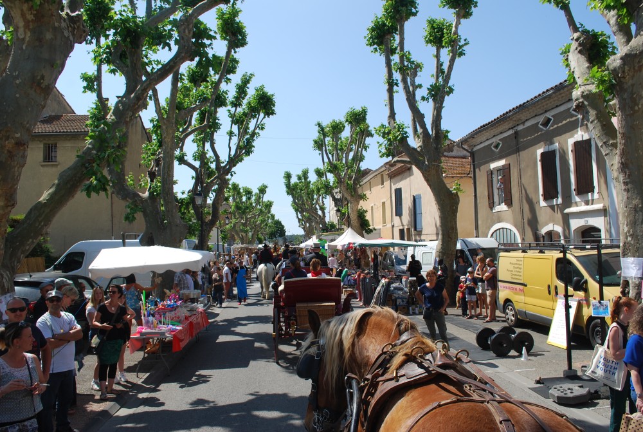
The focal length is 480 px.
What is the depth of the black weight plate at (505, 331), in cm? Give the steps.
Edges: (498, 329), (516, 333)
Actual span ≈ 35.0 cm
Span in the image = √((516 − 498)² + (333 − 329)²) = 18 px
Depth = focal length × actual span ÷ span in the image = 480 × 35.0 ÷ 18 = 933.3 cm
